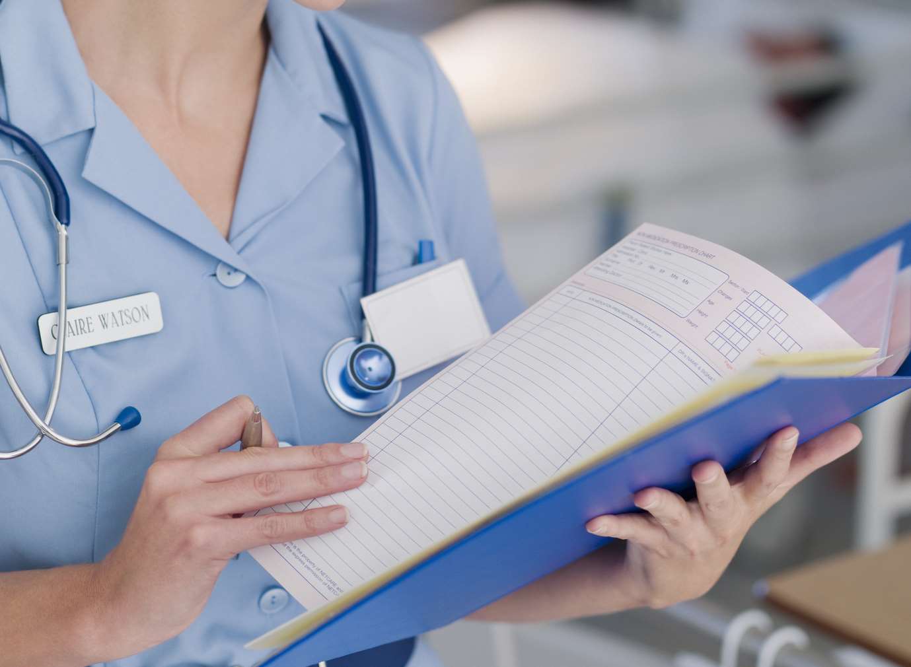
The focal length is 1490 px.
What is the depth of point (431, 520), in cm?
70.5
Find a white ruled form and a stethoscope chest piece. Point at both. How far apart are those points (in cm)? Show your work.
White ruled form: at (547, 398), depth ~ 72.2 cm
Stethoscope chest piece: at (361, 377), depth ~ 82.6 cm
Gap in the image plane ~ 9.7 cm
Depth gap = 82.6 - 72.2 = 10.4 cm
Straight-line distance = sqrt(gap in the image plane**2 + depth gap**2) = sqrt(9.7**2 + 10.4**2) = 14.2 cm
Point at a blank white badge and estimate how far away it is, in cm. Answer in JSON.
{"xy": [427, 318], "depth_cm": 87.4}
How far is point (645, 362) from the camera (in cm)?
71.0
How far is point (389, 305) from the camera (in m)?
0.86
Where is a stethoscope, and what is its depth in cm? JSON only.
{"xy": [361, 356], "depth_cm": 82.9}
